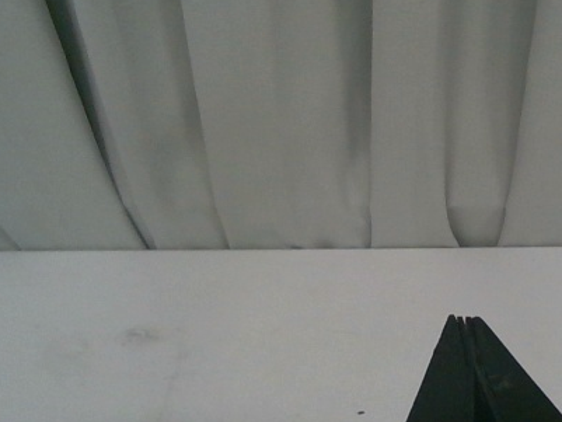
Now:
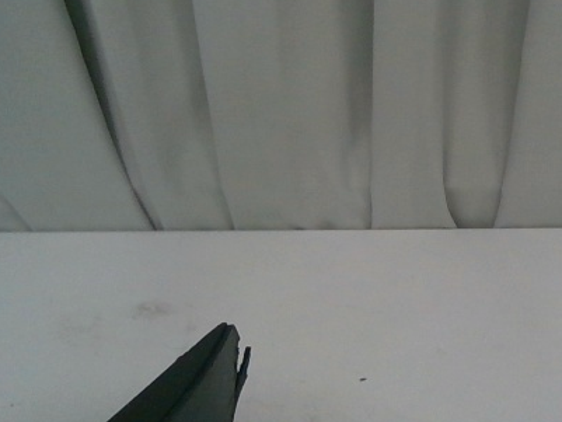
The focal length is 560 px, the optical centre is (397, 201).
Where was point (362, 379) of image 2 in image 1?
[360, 412]
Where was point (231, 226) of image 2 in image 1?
[226, 245]
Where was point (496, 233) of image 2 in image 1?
[501, 252]
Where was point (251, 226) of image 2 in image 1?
[246, 245]
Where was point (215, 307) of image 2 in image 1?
[207, 333]
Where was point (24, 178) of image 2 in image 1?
[11, 196]
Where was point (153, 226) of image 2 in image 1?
[145, 245]
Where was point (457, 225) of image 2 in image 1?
[460, 244]
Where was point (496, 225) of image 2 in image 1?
[500, 243]
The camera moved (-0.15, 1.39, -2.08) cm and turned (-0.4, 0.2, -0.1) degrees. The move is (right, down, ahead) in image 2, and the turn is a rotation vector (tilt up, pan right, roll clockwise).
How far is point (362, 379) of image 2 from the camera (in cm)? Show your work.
Same point in image 1: (360, 412)
Lens distortion: small
Corrected for the turn = (360, 412) rotated by (0.4, -0.2, 0.1) degrees = (358, 408)
Disparity in y = 408 - 379 = 29 px
Pixels from centre = 408 - 201 = 207 px
Depth = (focal length * move down - pixels from centre * move ahead) / disparity = (560 * 1.39 - 207 * (-2.08)) / 29 = (778.4 - (-430.56)) / 29 = 1208.96 / 29 = 41.7 cm
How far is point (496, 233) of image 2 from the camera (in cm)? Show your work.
Same point in image 1: (501, 252)
Lens distortion: small
Corrected for the turn = (501, 252) rotated by (0.4, -0.2, 0.1) degrees = (499, 248)
Disparity in y = 248 - 233 = 15 px
Pixels from centre = 248 - 201 = 47 px
Depth = (focal length * move down - pixels from centre * move ahead) / disparity = (560 * 1.39 - 47 * (-2.08)) / 15 = (778.4 - (-97.76)) / 15 = 876.16 / 15 = 58.4 cm
